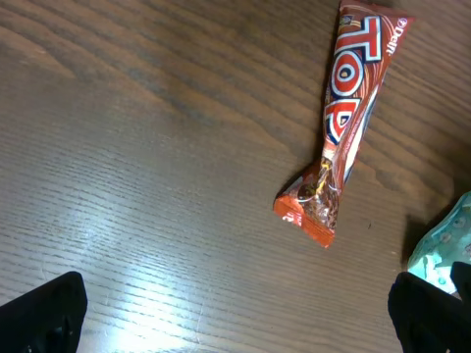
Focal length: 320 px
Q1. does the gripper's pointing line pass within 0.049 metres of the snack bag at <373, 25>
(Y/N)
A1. N.

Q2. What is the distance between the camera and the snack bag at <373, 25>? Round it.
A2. Around 0.21 metres.

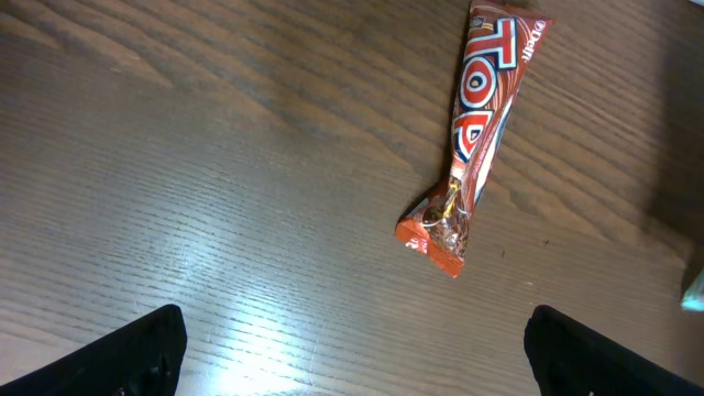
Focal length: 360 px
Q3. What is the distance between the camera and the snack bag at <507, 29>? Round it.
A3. Around 0.21 metres.

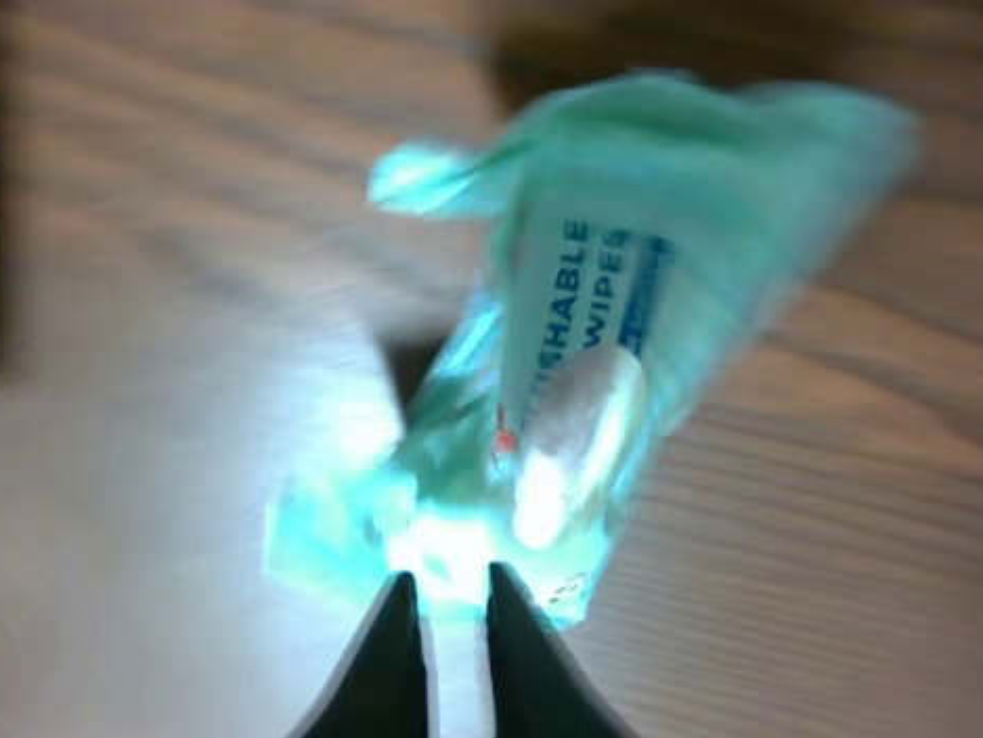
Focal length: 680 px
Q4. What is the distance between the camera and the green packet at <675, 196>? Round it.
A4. Around 0.10 metres.

